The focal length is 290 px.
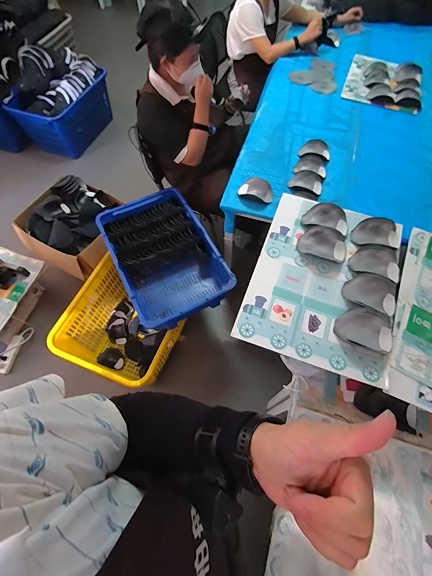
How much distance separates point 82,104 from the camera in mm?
2240

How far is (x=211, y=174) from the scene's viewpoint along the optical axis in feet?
4.736

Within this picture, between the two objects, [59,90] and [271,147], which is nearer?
[271,147]

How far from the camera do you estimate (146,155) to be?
1470 millimetres

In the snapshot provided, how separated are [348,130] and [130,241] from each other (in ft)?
3.920

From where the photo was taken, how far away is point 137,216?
1445mm

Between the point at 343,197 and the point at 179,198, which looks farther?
the point at 179,198

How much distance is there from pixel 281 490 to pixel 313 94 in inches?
74.57

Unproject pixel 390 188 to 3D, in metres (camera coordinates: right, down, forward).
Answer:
(0.752, -0.429, 1.237)

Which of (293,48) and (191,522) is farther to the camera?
(293,48)

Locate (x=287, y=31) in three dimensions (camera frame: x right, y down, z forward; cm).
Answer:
(50.0, -180.3, 201.4)

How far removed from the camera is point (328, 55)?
1.759 m

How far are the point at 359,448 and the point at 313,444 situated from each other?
1.26 inches

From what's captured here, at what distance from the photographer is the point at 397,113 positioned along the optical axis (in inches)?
57.85

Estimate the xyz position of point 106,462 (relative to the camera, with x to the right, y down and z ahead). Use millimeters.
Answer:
(-120, 192, 323)

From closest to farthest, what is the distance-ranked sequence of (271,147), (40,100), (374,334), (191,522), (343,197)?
(191,522) < (374,334) < (343,197) < (271,147) < (40,100)

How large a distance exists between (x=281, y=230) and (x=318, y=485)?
30.06 inches

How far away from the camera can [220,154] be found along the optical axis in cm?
150.2

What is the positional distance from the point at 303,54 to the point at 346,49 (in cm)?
29.0

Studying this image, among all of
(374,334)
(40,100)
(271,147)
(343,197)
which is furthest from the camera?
(40,100)

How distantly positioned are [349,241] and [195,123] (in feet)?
2.871

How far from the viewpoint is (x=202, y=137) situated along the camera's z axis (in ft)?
4.306

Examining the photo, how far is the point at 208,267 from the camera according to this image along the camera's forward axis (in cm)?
148.0
